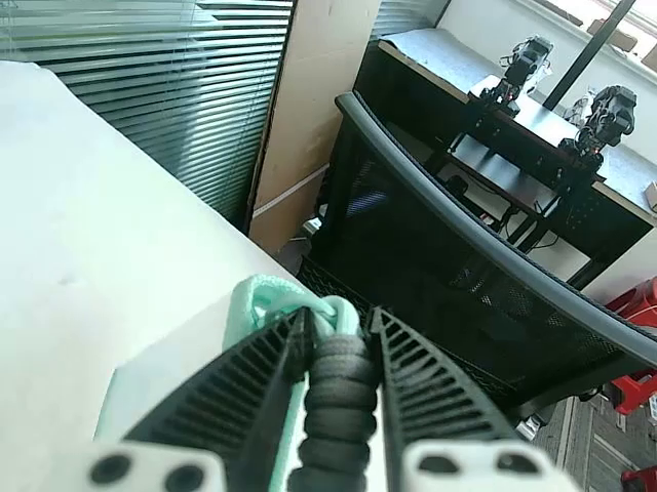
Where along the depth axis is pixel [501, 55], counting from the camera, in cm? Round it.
174cm.
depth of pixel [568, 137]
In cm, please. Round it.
119cm.
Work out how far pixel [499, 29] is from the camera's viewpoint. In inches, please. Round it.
67in.
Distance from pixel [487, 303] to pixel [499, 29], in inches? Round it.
58in.
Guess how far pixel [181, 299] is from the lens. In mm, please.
495mm.
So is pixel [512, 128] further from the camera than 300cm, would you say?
No.
